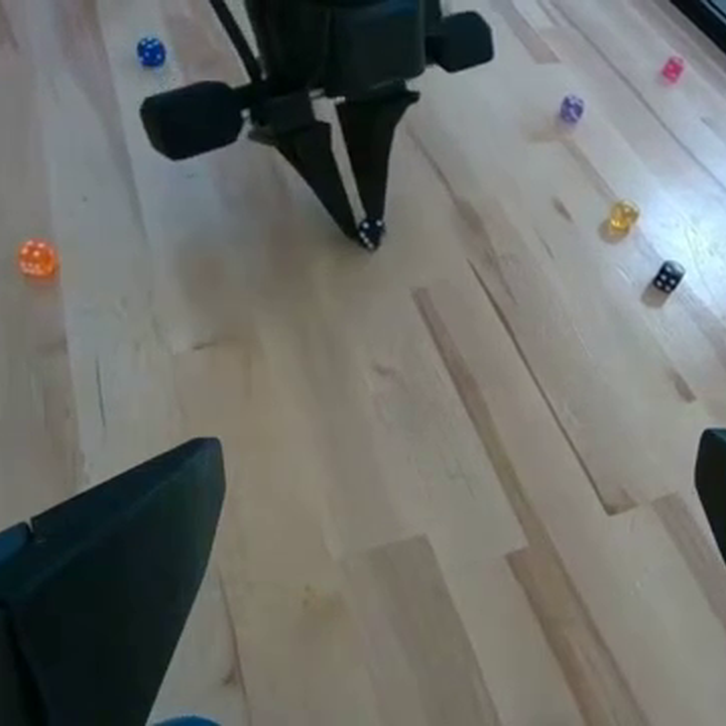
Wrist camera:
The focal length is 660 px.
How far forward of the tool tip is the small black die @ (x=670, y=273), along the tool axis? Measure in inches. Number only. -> 11.8
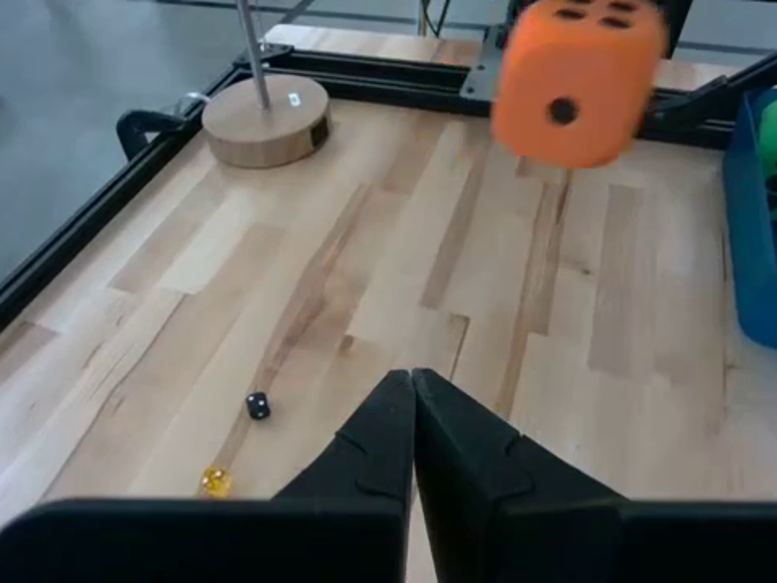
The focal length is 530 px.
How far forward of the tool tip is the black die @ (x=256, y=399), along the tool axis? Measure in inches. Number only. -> 8.5
